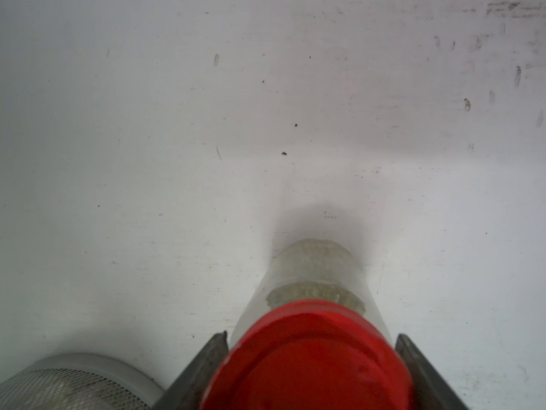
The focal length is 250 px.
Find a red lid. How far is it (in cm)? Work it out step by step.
Position in the image: (323, 391)
Edge pixels: (221, 365), (404, 365)
Size in the image = 404 - 221 = 183 px
Actual size ~ 5.3 cm
Distance from the camera = focal length * actual size / size in the image = 250 * 5.3 / 183 = 7.2 cm
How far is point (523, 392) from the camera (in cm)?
20.3
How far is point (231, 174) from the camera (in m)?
0.19
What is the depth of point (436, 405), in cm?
6.2
